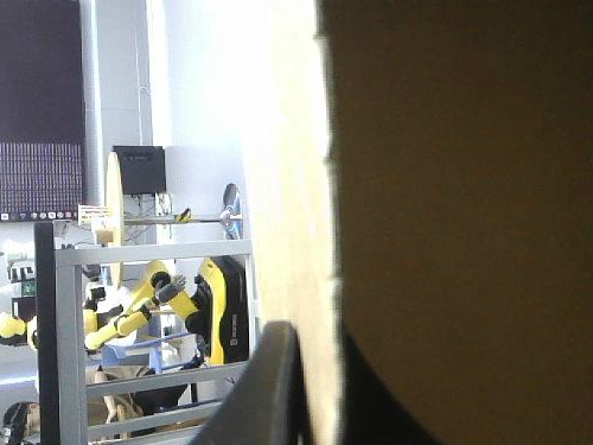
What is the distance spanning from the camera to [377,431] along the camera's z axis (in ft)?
0.256

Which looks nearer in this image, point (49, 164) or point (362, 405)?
point (362, 405)

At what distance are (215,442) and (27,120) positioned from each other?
478.3 cm

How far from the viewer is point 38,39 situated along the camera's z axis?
441.1 centimetres

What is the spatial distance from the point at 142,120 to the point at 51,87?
0.691 m

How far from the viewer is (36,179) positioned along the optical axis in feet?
14.325

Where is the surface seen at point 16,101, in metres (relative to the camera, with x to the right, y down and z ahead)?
(-2.052, -0.889, 4.338)

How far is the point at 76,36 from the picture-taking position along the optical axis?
450.6 cm

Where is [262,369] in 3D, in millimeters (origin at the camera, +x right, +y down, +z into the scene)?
(-5, 24, 96)

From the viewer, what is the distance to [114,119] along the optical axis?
15.141 feet

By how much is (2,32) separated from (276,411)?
4960 mm

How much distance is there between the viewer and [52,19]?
14.605 ft

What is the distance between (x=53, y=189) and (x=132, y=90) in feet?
3.223

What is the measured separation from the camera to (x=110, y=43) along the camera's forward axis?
15.219ft

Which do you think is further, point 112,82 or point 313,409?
point 112,82

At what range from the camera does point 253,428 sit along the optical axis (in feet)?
0.260

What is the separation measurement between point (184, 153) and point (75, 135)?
116.4cm

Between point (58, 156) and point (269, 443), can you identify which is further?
point (58, 156)

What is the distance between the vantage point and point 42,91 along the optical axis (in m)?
4.404

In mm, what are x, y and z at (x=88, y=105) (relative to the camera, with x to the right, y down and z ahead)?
(-1600, -906, 4537)

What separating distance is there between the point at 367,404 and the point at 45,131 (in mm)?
4765
